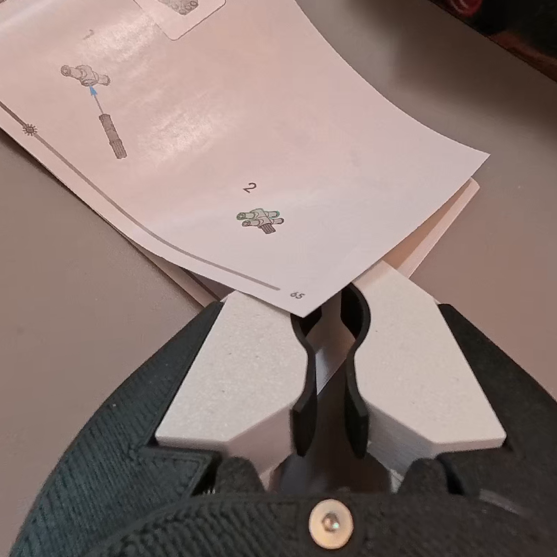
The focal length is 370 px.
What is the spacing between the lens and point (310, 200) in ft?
0.503

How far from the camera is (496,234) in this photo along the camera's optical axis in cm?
16.1

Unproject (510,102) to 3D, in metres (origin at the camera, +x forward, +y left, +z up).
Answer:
(0.175, -0.123, 0.093)

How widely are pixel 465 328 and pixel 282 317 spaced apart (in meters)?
0.044

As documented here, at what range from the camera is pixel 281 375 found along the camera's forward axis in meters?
0.077

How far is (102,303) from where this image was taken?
0.144 m

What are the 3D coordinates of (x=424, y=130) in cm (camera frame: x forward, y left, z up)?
(16.6, -7.1, 7.1)

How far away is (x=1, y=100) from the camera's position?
0.148 m

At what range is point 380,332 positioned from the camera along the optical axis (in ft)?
0.273

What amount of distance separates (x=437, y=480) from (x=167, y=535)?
0.129ft

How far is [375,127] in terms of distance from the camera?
16.5 centimetres

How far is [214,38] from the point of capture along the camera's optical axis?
0.522ft

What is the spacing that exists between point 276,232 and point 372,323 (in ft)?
0.234

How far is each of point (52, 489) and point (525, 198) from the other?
20.1cm

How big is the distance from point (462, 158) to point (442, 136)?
0.015 metres

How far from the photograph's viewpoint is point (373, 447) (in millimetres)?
75

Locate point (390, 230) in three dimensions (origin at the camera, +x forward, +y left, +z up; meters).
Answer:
(0.142, -0.046, 0.020)
